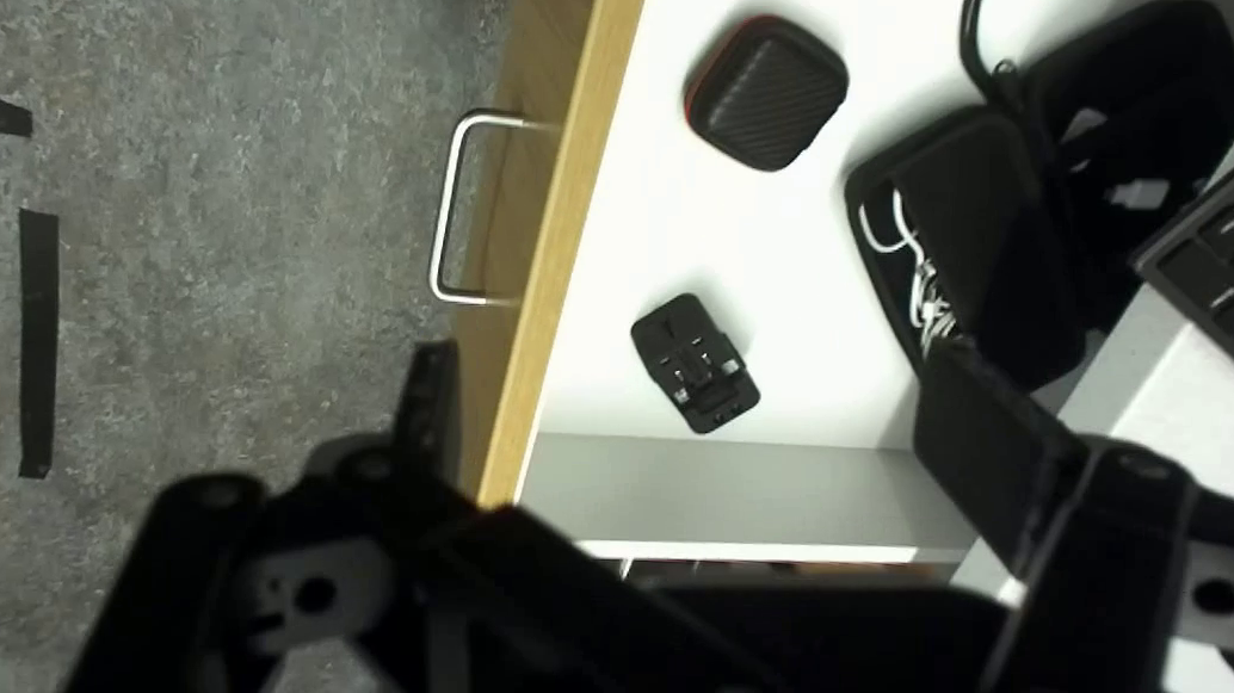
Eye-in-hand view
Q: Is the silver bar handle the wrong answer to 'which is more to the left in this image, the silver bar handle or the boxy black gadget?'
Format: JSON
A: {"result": "no"}
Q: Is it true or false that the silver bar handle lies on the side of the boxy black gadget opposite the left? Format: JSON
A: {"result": "false"}
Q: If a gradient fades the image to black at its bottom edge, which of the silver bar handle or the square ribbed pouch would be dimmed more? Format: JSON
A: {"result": "the silver bar handle"}
